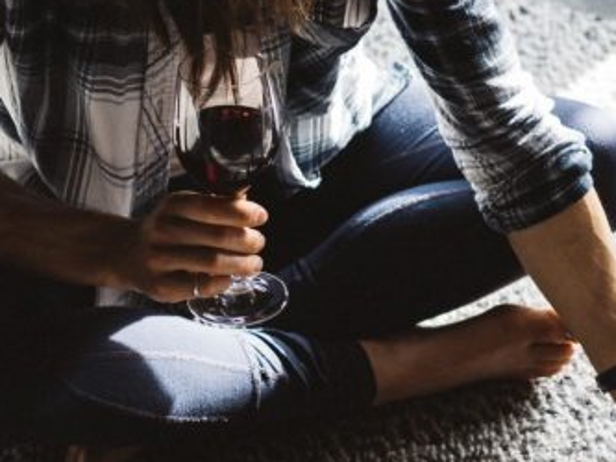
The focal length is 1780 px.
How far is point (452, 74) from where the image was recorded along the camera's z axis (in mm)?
1331

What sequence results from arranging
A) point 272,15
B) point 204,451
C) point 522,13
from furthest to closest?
point 522,13 → point 204,451 → point 272,15

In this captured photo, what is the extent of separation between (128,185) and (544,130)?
0.32 meters

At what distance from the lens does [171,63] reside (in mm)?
1287

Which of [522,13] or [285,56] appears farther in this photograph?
[522,13]

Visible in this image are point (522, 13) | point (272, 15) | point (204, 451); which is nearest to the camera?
point (272, 15)

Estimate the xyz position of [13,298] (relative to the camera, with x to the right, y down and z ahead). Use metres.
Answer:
(-0.21, 0.05, 1.30)

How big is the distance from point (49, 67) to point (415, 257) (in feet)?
1.16

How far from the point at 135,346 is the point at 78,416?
0.07m

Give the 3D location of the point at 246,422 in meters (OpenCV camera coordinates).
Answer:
(-0.05, 0.15, 1.41)

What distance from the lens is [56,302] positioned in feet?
4.43

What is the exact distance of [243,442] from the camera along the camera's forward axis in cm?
148

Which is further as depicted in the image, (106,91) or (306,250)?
(306,250)

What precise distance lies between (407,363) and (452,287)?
73 millimetres

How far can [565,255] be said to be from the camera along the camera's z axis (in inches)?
53.7

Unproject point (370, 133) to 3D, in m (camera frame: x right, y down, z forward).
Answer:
(0.05, -0.08, 1.54)

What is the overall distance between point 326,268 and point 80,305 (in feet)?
0.68

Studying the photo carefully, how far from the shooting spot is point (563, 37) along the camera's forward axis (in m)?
1.98

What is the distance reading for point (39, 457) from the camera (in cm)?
147

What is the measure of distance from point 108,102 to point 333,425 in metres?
0.37

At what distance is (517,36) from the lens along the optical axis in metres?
1.98

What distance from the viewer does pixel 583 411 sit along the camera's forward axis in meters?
1.53
